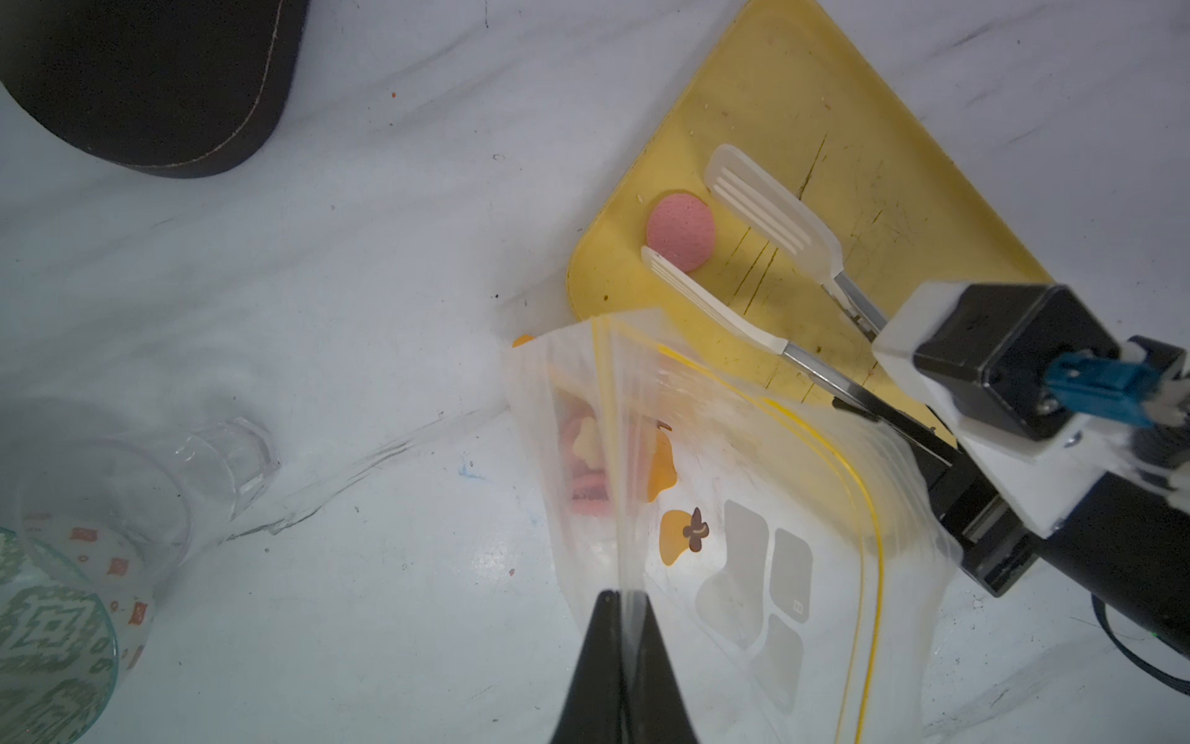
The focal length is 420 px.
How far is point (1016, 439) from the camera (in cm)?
12.1
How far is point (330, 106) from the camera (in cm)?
21.9
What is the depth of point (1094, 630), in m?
0.359
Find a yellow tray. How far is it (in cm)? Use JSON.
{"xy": [787, 94], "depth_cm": 25.2}
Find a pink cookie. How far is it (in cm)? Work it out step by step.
Position in the image: (679, 230)
Endpoints: (654, 209), (713, 251)
Span in the image = √((713 − 654)² + (251 − 209)²) = 72 px
Actual span ≈ 4.3 cm
Distance = focal length × actual span / span in the image = 420 × 4.3 / 72 = 25.1 cm
